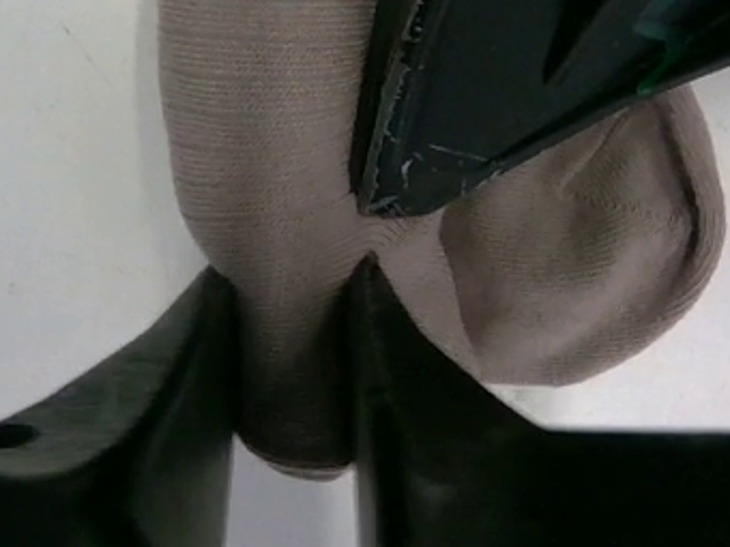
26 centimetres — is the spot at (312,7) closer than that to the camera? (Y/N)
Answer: Y.
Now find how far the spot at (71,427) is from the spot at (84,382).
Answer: ~15 millimetres.
